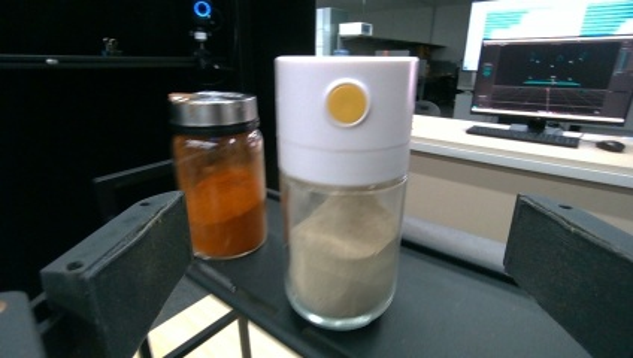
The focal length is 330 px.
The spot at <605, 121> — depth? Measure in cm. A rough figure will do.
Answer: It's 144 cm away.
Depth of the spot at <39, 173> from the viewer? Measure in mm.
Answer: Depth: 830 mm.
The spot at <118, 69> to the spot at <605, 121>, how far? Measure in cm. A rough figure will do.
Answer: Approximately 193 cm.
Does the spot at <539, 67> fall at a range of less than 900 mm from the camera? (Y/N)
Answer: N
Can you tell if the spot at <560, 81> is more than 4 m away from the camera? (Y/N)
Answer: N
